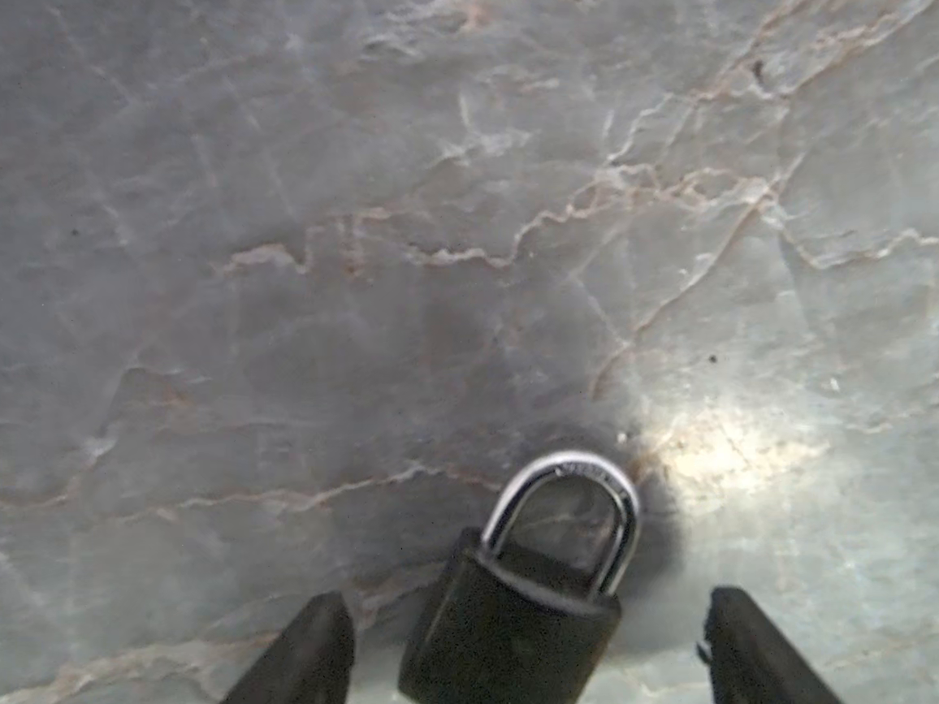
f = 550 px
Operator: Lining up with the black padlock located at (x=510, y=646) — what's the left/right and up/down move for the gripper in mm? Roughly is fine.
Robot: Adjust 1 millimeter left and 2 millimeters down.
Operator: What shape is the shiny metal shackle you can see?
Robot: An upside-down U
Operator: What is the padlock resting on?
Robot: The padlock is on a grey, veined, marble-like stone surface.
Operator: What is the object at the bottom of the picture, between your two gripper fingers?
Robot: A black padlock
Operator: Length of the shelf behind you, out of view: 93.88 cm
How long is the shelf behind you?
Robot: 93.88 cm
